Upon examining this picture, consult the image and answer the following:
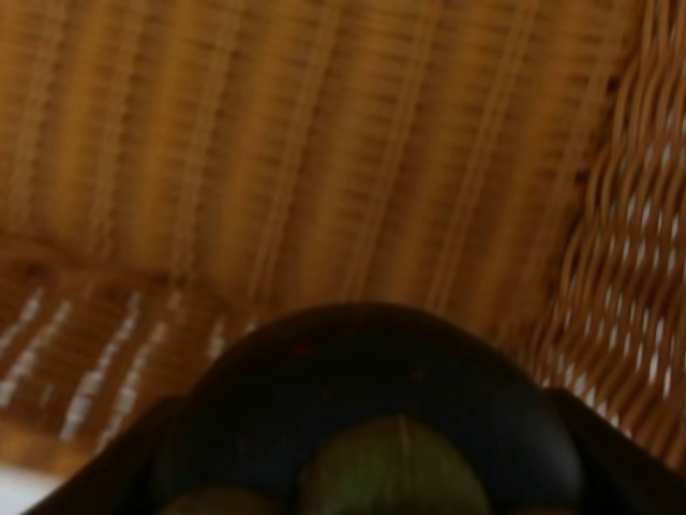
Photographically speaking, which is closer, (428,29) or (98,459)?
(98,459)

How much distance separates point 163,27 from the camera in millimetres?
197

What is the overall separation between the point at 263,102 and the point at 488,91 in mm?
70

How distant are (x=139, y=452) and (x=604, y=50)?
0.176 m

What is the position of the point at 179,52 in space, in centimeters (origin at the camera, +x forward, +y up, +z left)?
(19.7, 6.3, 4.9)

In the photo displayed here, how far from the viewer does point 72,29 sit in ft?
0.638

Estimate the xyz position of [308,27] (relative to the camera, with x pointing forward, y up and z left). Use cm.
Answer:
(19.8, 7.1, 1.0)

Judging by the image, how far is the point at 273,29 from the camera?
0.649 feet

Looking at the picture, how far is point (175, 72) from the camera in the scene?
0.646 feet

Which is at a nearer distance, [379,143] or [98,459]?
[98,459]

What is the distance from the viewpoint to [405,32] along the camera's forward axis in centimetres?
20.0

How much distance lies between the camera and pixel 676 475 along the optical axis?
9.5cm

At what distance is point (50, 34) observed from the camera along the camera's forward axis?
0.195m

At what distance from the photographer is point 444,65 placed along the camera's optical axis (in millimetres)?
201

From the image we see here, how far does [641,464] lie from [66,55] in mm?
184

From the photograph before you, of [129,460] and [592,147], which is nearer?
[129,460]

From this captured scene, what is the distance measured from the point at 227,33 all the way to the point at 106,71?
3.8 centimetres

